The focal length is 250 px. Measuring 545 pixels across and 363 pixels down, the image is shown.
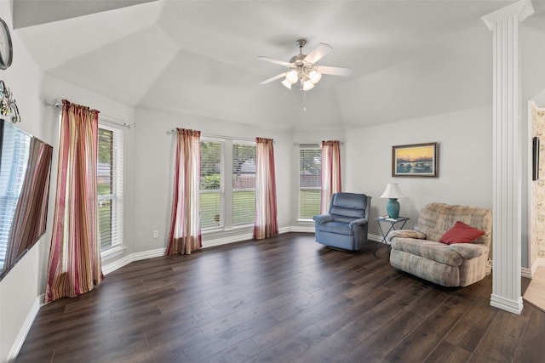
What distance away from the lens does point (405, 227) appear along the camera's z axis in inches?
180

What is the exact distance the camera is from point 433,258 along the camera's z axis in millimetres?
2951

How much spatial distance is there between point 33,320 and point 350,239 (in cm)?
403

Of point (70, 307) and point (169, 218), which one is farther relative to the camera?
point (169, 218)

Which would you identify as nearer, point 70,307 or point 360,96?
point 70,307

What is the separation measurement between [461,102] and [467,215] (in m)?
1.72

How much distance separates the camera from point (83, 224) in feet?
9.27

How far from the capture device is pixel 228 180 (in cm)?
491

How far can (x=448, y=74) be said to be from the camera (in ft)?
11.3

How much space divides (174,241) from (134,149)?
161 centimetres

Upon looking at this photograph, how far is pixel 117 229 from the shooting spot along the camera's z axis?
3.62m

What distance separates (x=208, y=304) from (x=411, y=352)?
1870mm

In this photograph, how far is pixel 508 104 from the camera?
2.35 metres

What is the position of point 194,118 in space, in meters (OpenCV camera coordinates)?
(-1.40, -1.14, 4.42)

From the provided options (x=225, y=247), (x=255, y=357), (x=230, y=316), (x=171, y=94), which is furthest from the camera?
(x=225, y=247)

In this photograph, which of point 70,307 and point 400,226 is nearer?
point 70,307

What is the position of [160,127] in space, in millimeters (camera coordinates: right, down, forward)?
(-1853, -888, 4059)

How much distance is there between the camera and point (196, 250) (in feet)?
14.3

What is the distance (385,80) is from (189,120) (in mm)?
3331

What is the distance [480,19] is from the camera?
2.45 metres

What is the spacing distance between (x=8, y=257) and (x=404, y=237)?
3.99 metres

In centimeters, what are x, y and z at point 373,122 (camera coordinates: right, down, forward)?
(203, -118, 493)

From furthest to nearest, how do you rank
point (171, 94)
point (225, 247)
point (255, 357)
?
point (225, 247), point (171, 94), point (255, 357)
